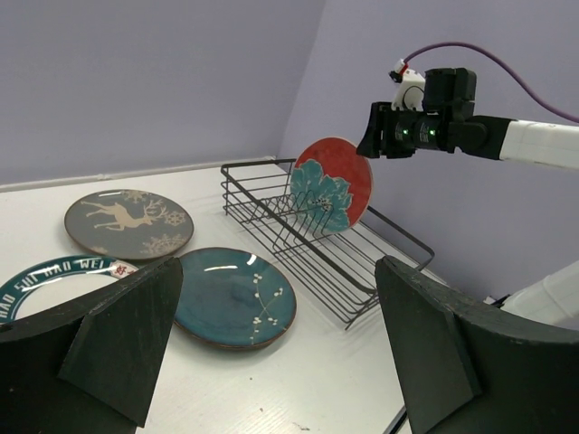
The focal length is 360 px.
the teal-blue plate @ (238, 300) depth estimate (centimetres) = 57.1
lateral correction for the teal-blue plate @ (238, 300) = left
